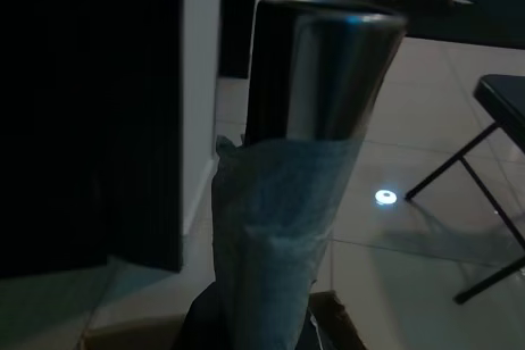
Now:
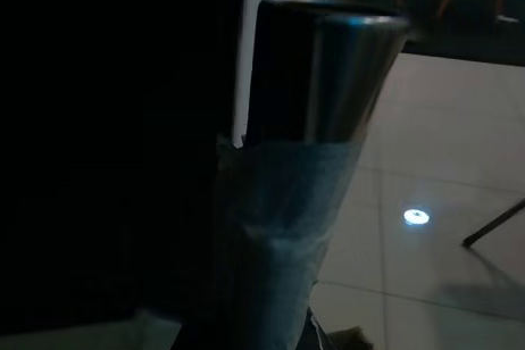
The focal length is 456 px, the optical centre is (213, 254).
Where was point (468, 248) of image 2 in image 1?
[409, 200]
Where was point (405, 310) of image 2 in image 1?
[349, 253]
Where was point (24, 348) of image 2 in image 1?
[4, 292]
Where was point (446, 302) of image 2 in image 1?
[386, 246]
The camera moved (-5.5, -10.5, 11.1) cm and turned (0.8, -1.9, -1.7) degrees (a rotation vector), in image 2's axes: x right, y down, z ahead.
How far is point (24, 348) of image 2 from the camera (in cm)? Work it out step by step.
Same point in image 1: (4, 292)
Lens distortion: small
Without the rotation = (4, 292) rotated by (-0.8, 1.9, 1.7) degrees = (21, 292)
Parallax in y = 292 - 348 = -56 px
Pixels from centre = 292 - 254 = 38 px
Depth = (focal length * move down - pixels from centre * move ahead) / parallax = (456 * (-10.5) - 38 * 11.1) / (-56) = (-4788 - 421.8) / (-56) = -5209.8 / (-56) = 93.0 cm
